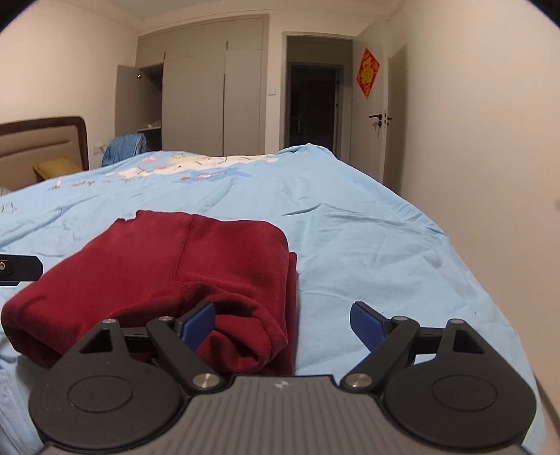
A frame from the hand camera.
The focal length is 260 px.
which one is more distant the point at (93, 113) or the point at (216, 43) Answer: The point at (216, 43)
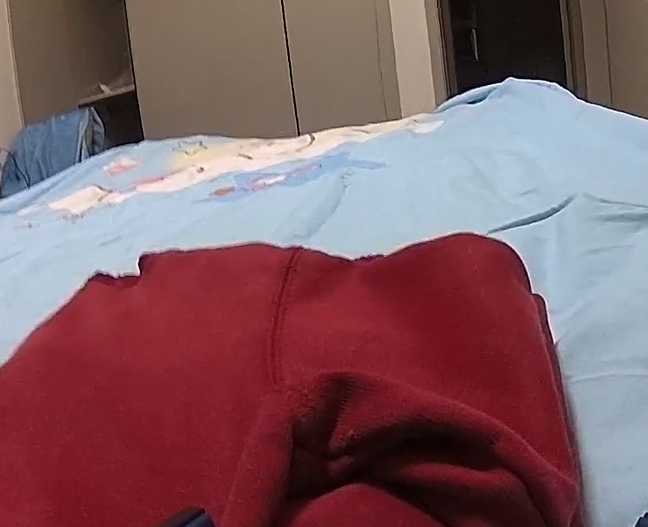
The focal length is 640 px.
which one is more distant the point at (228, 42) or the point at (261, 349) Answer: The point at (228, 42)
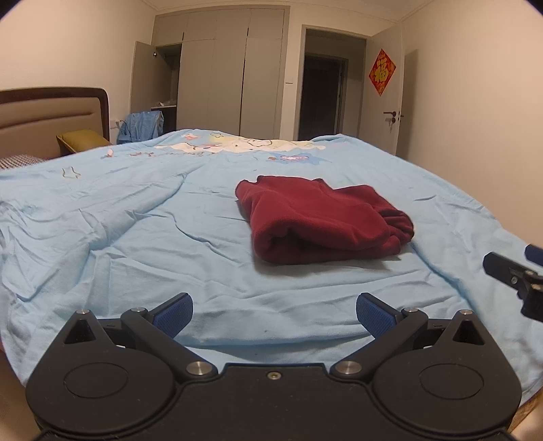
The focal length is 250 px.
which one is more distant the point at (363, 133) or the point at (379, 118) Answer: The point at (363, 133)
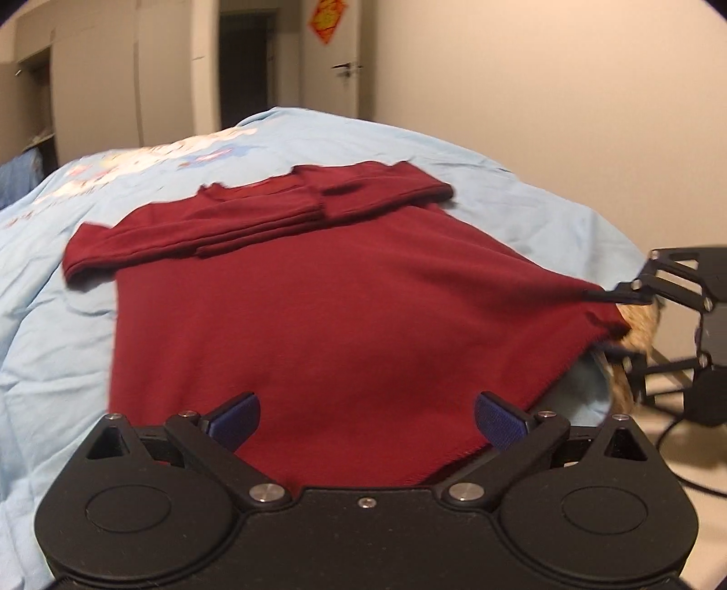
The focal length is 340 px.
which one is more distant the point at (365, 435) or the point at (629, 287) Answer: The point at (629, 287)
